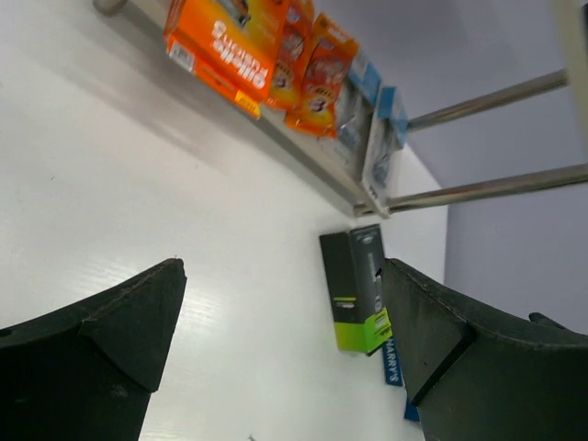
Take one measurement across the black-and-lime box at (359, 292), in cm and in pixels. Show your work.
Physical size ≈ 18.2 cm
Opposite edges: (349, 231), (370, 354)
Size in pixels = √((370 − 349)² + (354 − 231)²) = 125 px
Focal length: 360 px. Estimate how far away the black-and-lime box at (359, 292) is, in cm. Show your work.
Depth = focal length × physical size ÷ size in pixels = 360 × 18.2 ÷ 125 = 52.4 cm
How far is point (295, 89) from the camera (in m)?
0.421
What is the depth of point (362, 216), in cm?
63.2
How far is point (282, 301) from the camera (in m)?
0.478
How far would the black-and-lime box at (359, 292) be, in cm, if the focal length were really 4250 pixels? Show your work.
Depth = focal length × physical size ÷ size in pixels = 4250 × 18.2 ÷ 125 = 618.8 cm
